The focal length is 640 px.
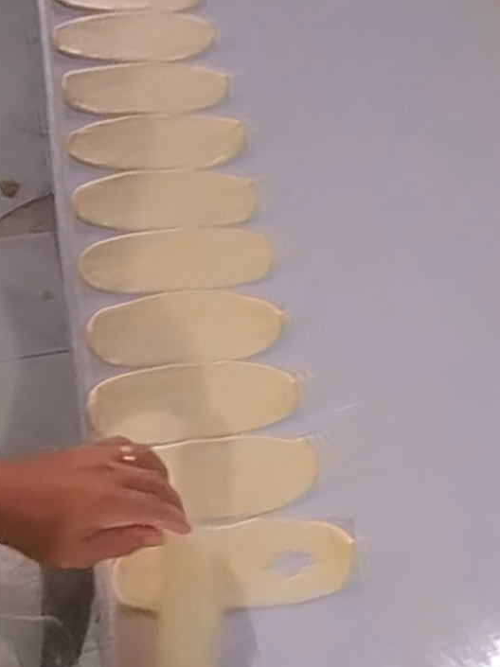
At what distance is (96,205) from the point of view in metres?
0.664

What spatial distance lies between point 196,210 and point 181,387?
0.198m

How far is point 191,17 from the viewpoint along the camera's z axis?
30.61 inches

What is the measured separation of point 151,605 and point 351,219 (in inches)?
17.18

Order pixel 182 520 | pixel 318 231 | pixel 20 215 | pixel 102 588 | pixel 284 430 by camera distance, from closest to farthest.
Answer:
pixel 182 520 < pixel 102 588 < pixel 284 430 < pixel 318 231 < pixel 20 215

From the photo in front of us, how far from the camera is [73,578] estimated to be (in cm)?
68.2

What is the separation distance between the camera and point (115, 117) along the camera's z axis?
717 millimetres

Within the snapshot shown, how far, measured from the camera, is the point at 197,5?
0.785 metres

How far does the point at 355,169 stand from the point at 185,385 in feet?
1.016

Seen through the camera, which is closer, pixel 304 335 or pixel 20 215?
pixel 304 335

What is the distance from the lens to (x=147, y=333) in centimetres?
62.8

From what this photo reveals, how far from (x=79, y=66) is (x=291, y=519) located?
1.807 feet

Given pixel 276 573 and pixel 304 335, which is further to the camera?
pixel 304 335

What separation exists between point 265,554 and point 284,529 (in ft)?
0.092

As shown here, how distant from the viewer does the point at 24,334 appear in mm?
1388

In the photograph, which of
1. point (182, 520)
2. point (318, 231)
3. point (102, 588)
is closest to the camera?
point (182, 520)

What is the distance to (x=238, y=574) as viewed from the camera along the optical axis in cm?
55.9

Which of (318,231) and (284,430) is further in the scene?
(318,231)

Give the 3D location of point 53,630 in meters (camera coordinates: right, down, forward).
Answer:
(-0.195, 0.294, 0.618)

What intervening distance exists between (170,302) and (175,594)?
27.5 cm

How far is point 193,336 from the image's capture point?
2.089 ft

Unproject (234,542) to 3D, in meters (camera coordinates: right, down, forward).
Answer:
(-0.016, 0.185, 0.569)

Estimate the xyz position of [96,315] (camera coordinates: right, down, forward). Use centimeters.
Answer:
(-15.3, -1.7, 62.1)
